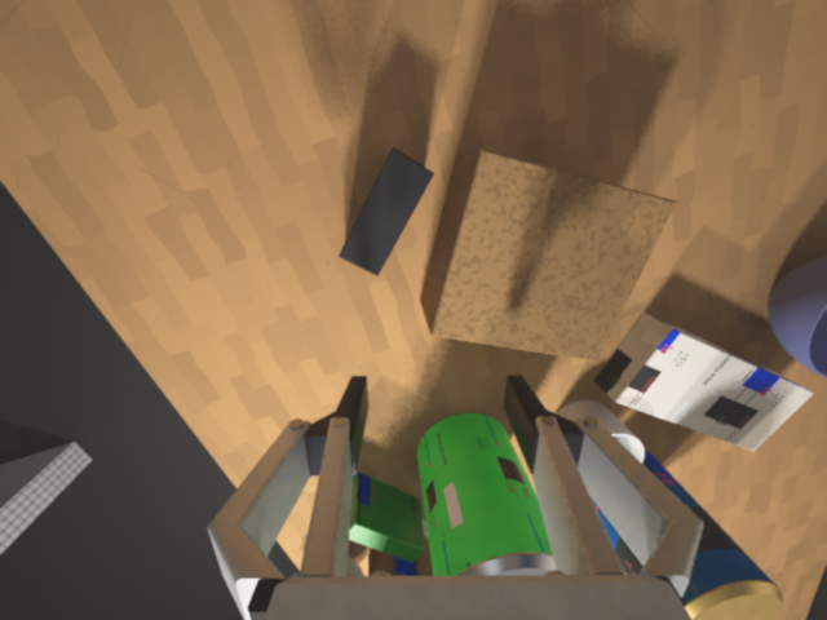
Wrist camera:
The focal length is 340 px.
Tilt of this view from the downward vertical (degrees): 24 deg
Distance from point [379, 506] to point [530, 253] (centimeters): 21.9 centimetres
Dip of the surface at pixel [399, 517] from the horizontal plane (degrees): 90 deg
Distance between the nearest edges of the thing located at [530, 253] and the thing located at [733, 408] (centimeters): 5.7 centimetres
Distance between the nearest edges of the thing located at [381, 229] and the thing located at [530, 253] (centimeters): 1.5 centimetres
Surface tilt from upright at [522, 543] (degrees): 0 deg
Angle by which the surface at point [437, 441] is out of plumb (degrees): 0 deg
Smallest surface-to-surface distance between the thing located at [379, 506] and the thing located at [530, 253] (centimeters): 15.6 centimetres
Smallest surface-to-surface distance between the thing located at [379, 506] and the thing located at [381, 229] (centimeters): 17.8 centimetres
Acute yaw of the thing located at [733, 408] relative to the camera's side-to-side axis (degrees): 24 deg
